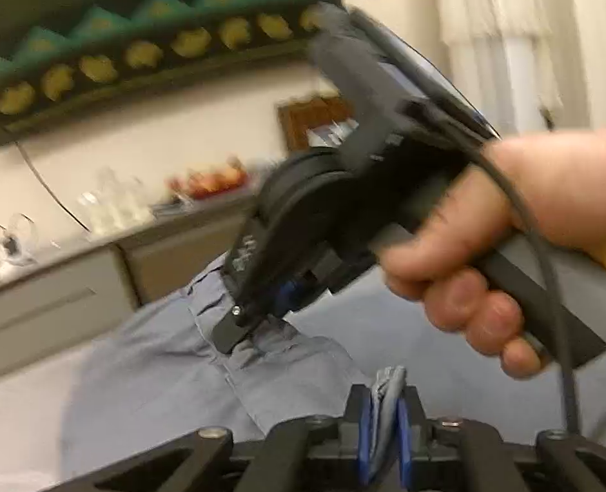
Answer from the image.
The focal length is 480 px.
1. Determine whether the spot at column 64, row 284 or the spot at column 588, row 265 is closer to the camera.
the spot at column 588, row 265
2. Find the distance between the spot at column 341, row 118 and the camera.
197 centimeters
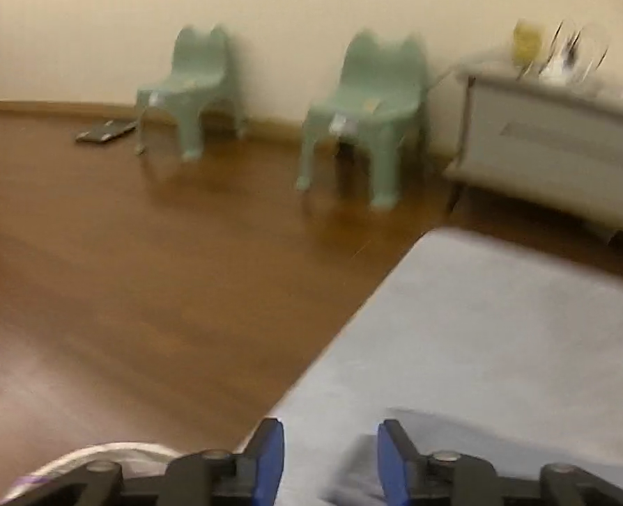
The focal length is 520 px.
3. Determine whether the spot at column 332, row 133 or the spot at column 103, row 122 is closer to the camera.
the spot at column 332, row 133
4. Find the distance between the spot at column 10, row 132 and the camera.
248 centimeters
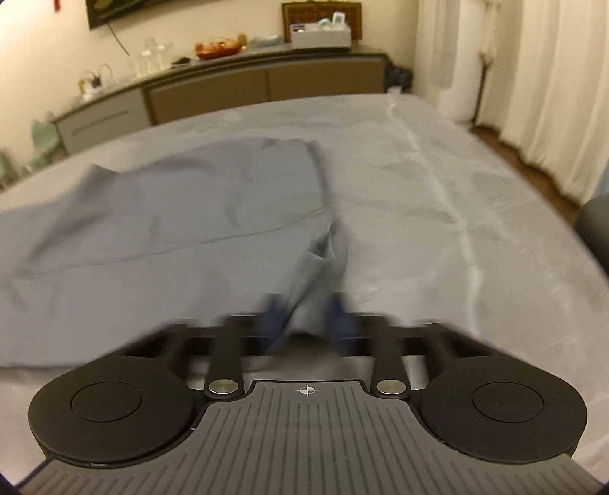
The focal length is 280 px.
5. Determine whether the spot at column 447, row 30 or the spot at column 480, row 390 is closer to the camera.
the spot at column 480, row 390
6. Find the distance between the spot at column 168, row 95 and the camera.
112 centimeters
